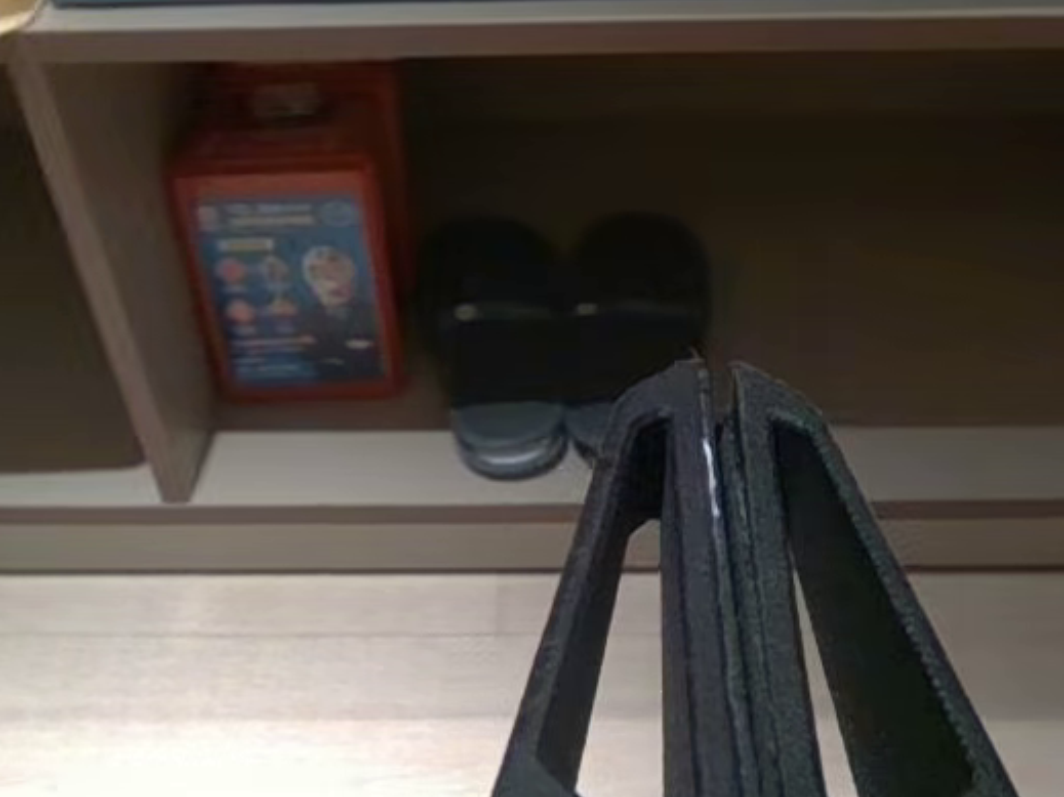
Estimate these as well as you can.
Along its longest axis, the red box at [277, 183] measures 198 mm.
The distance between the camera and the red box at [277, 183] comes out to 867 mm.
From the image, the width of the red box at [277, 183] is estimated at 140 mm.
